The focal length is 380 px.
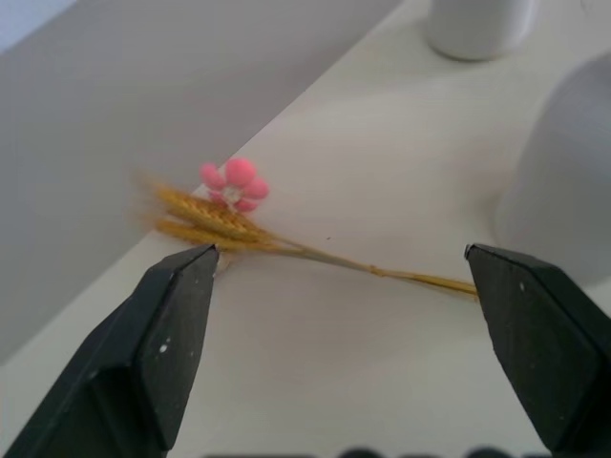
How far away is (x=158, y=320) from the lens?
0.06 meters

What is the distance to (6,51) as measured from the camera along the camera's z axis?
0.47 m

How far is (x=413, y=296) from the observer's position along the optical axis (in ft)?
0.73

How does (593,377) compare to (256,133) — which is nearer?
(593,377)

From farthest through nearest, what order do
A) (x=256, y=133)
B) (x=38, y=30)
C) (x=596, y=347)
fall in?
(x=38, y=30)
(x=256, y=133)
(x=596, y=347)

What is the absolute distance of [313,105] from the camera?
32.5cm

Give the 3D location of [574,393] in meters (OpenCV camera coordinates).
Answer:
(0.045, 0.028, 0.063)

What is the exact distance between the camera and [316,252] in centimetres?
24.8

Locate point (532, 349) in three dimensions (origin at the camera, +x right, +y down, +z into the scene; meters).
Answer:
(0.045, 0.024, 0.074)

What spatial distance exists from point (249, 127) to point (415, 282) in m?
0.20

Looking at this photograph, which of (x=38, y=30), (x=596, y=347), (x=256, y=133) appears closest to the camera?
(x=596, y=347)

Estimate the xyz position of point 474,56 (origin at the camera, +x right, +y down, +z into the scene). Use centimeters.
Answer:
(13.7, -14.2, 30.4)

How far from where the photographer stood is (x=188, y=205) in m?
0.26

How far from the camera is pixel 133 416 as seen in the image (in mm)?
61

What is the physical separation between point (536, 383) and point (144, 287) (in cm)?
7.8

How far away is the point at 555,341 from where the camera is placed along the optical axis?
6.7 centimetres

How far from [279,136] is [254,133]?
2.4cm

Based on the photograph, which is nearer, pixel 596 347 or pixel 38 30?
pixel 596 347

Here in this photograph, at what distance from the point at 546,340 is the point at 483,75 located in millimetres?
295

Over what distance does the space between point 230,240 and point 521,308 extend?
208mm

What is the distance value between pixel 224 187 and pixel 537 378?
0.22m

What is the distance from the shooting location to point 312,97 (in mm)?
330
